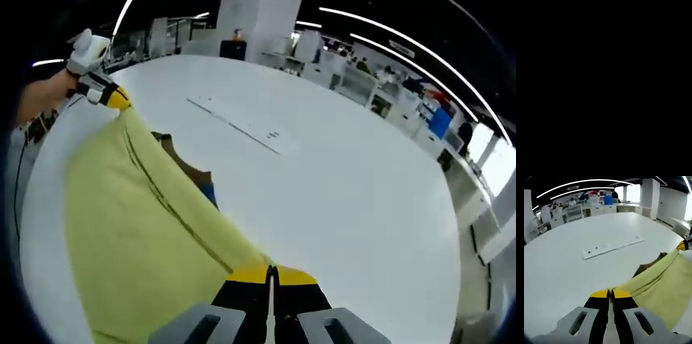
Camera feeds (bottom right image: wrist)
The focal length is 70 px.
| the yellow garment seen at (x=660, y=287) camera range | 15 cm |
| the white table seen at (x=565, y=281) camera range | 18 cm |
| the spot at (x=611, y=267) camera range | 21 cm |
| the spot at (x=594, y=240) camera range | 32 cm |
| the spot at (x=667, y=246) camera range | 28 cm |
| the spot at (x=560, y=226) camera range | 56 cm |
